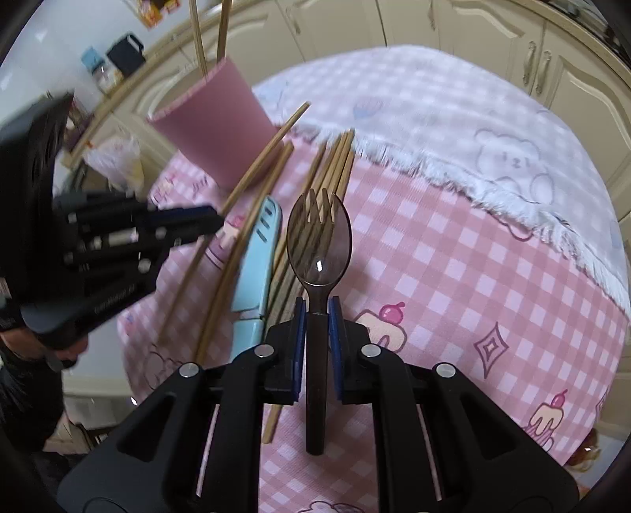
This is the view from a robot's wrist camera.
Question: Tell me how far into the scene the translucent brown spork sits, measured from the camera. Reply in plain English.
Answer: I'd say 0.13 metres.

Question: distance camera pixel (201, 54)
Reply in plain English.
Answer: I'd estimate 0.14 metres.

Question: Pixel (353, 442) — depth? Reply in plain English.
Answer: Its depth is about 0.12 metres.

